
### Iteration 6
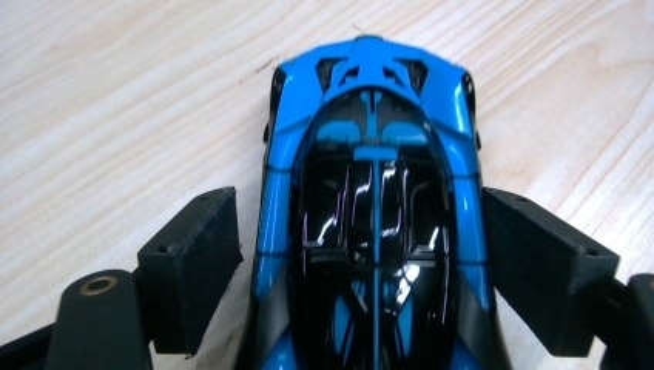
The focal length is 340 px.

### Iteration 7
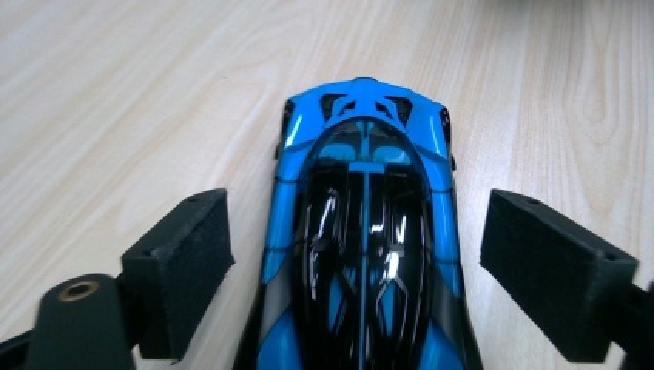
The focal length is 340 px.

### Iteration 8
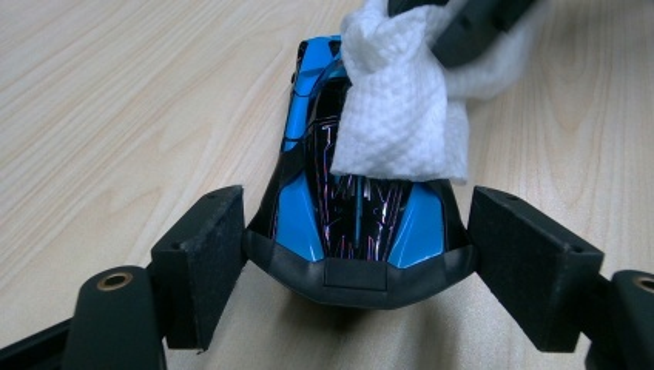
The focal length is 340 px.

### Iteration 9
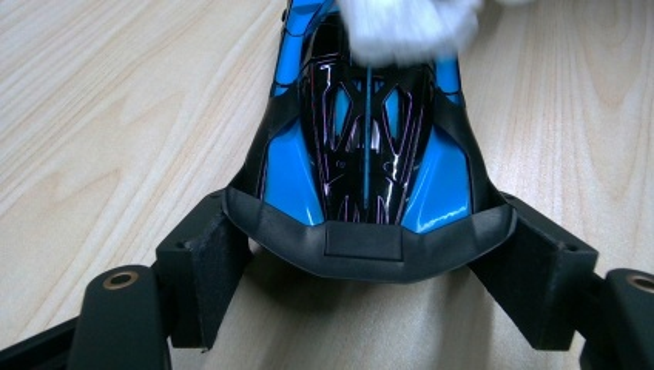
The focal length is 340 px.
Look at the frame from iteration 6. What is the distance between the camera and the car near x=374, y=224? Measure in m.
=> About 0.075 metres
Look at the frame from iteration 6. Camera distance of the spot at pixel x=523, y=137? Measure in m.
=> About 0.126 metres
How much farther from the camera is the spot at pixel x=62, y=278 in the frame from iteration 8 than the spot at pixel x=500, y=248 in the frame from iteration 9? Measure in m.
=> 0.052 metres
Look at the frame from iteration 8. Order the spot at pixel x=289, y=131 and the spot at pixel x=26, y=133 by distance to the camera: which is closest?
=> The spot at pixel x=289, y=131
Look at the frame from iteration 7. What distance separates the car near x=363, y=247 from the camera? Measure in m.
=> About 0.082 metres
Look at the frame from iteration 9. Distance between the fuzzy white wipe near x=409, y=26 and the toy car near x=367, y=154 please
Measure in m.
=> About 0.034 metres
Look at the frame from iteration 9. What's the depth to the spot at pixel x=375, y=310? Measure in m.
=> About 0.097 metres
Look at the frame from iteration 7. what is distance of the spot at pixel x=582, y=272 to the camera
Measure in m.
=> About 0.062 metres
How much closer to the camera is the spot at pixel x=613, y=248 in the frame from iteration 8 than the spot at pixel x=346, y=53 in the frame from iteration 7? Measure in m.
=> 0.061 metres
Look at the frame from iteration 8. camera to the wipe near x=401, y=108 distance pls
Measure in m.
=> About 0.102 metres
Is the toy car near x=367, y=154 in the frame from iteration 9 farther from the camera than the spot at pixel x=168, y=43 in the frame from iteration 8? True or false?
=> False
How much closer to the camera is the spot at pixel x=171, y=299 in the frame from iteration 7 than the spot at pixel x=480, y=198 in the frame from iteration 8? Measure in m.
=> 0.021 metres
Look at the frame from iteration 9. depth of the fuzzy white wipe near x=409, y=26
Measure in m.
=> About 0.081 metres
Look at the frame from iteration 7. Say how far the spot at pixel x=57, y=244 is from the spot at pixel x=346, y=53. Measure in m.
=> About 0.162 metres
